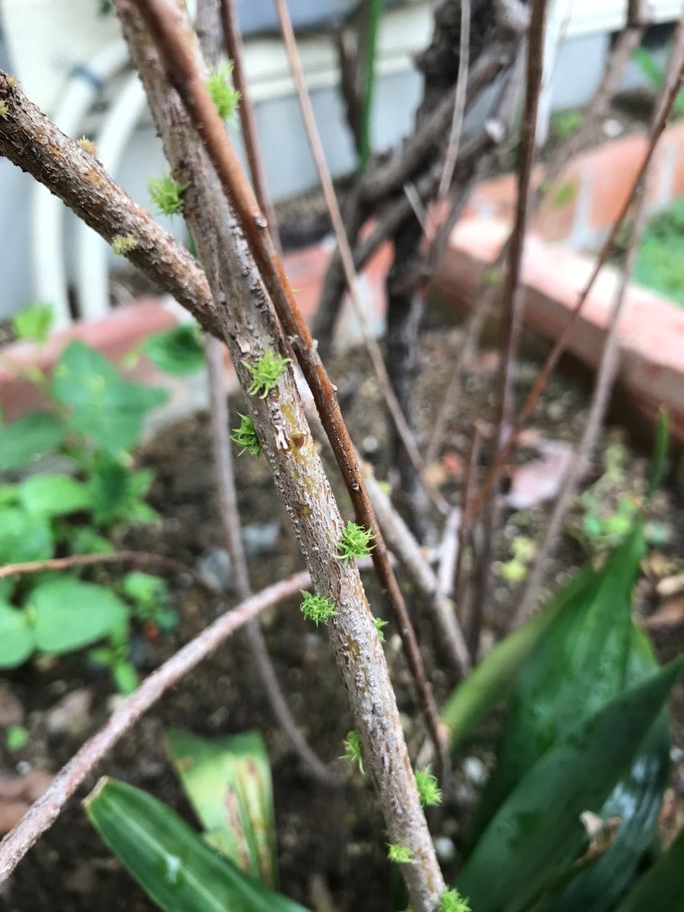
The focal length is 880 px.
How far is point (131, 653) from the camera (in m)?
0.47
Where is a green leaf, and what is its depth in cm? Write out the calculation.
Pixel: (566, 675)
Edges: (468, 842), (640, 524)
Size in pixels = sqrt((640 - 468)^2 + (842 - 524)^2) = 362 px
True size: about 13.6 cm
Distance from the camera = focal length * true size / size in pixels = 880 * 13.6 / 362 = 33.1 cm
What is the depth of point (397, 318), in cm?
40.3
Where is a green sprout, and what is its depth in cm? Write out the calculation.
Pixel: (223, 90)
Edges: (220, 67), (226, 119)
Size in pixels = sqrt((226 - 220)^2 + (119 - 67)^2) = 52 px
True size: about 1.0 cm
Distance from the camera = focal length * true size / size in pixels = 880 * 1.0 / 52 = 16.9 cm
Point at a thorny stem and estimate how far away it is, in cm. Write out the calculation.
Pixel: (282, 415)
Edges: (154, 6), (435, 907)
Size in pixels = sqrt((435 - 154)^2 + (907 - 6)^2) = 944 px
True size: about 20.7 cm
Distance from the camera = focal length * true size / size in pixels = 880 * 20.7 / 944 = 19.3 cm
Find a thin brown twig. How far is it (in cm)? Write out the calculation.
Pixel: (241, 559)
Edges: (204, 340), (321, 781)
Size in pixels = sqrt((321 - 204)^2 + (781 - 340)^2) = 456 px
True size: about 20.1 cm
Distance from the camera = focal length * true size / size in pixels = 880 * 20.1 / 456 = 38.8 cm
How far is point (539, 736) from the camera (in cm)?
32.7
